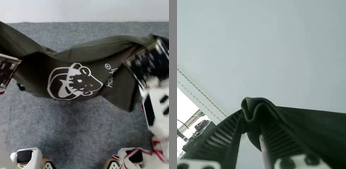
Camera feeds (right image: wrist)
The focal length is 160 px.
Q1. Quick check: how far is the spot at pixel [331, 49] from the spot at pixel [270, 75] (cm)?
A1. 19 centimeters or so.

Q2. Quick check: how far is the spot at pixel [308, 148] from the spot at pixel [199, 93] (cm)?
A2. 52 centimeters or so.

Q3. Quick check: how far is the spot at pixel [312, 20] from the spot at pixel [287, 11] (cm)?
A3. 7 centimeters or so.

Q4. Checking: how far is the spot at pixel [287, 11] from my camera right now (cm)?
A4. About 44 centimeters from the camera.

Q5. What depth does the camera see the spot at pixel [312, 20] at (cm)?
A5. 43 centimeters, roughly.

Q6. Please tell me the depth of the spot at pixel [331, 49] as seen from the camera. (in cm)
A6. Roughly 46 centimeters.

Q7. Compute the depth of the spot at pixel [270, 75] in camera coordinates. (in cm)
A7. I'd estimate 50 centimeters.

